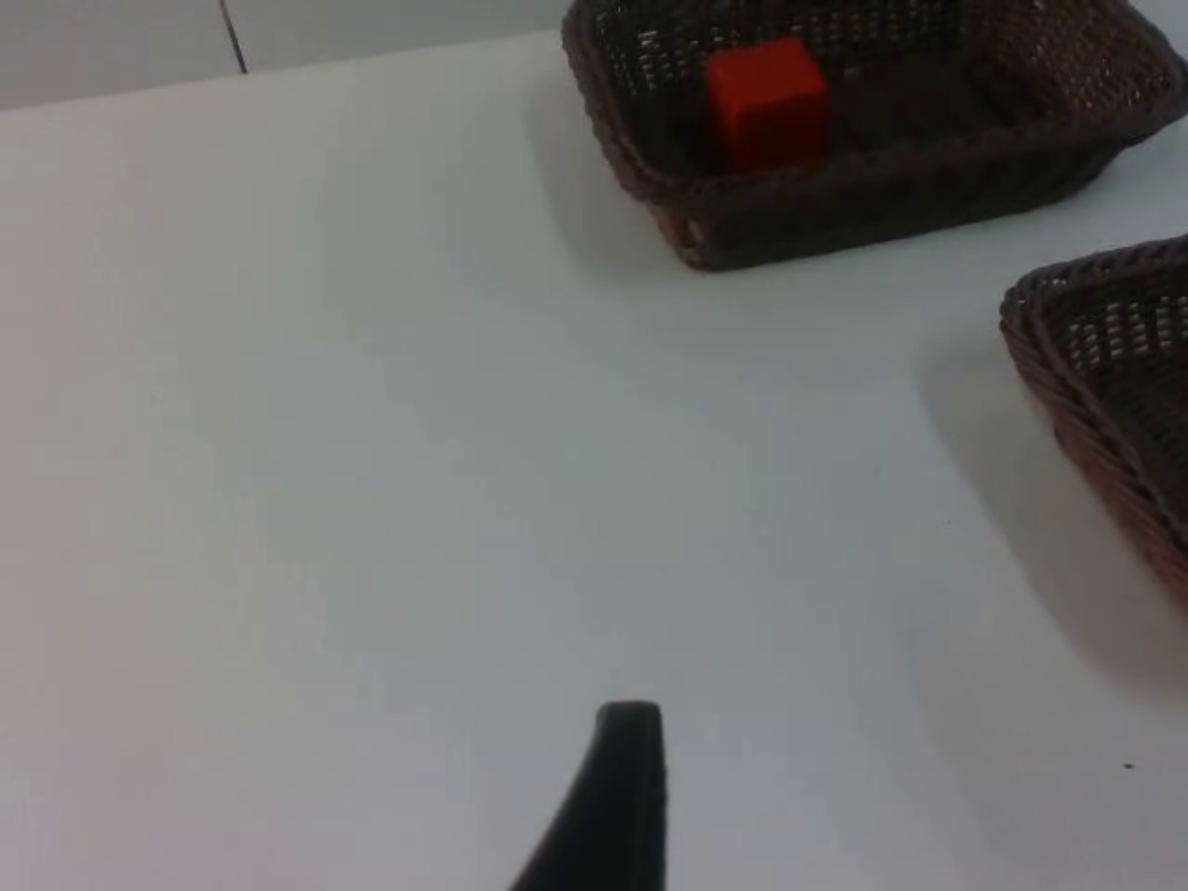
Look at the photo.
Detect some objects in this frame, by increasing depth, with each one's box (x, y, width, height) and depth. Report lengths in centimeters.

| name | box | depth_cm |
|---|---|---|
| brown wicker basket | [1002, 238, 186, 362] | 49.8 |
| red cube | [707, 39, 123, 135] | 56.5 |
| brown wicker basket | [562, 0, 626, 269] | 63.8 |

